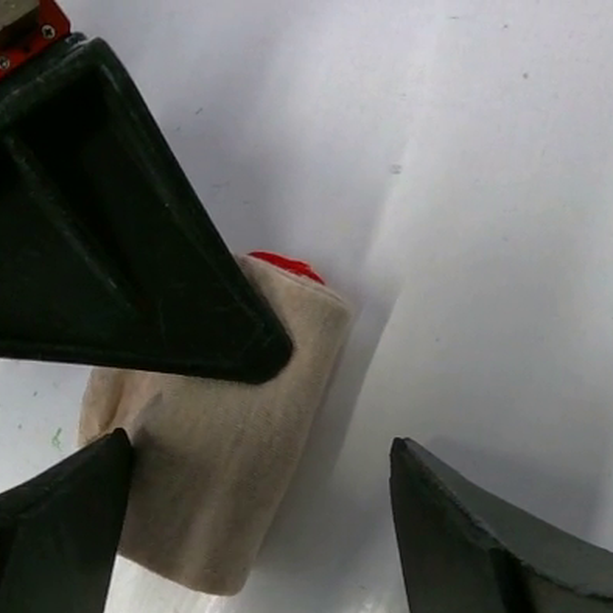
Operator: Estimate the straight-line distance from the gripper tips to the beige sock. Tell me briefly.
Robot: The beige sock is located 1.0 cm from the end effector's fingertips.
